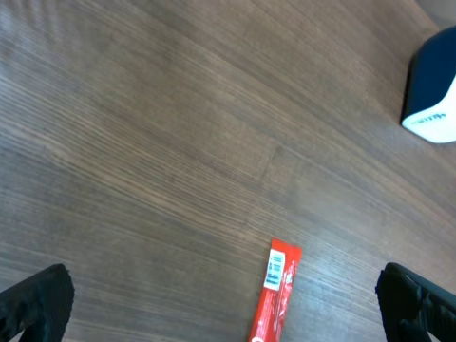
The distance separating the red packet at <286, 253> from the fingertips is 20.2 cm.
